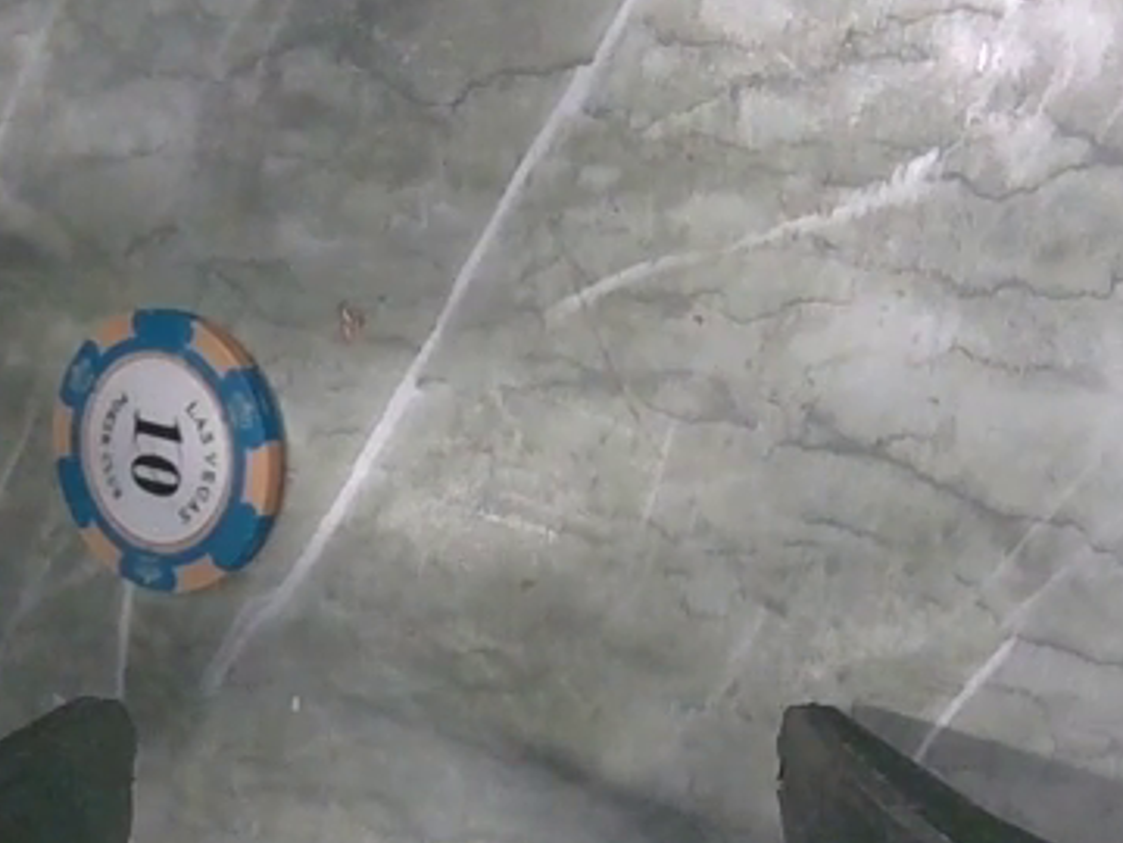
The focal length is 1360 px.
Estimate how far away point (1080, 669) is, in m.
0.138
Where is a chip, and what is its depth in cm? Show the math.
Location: (170, 426)
Endpoints: (170, 310), (170, 591)
Apparent size = 591 - 310 = 281 px
True size: about 3.9 cm
Distance from the camera = focal length * true size / apparent size = 1360 * 3.9 / 281 = 18.9 cm
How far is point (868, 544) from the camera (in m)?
0.147
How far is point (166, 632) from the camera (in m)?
0.198
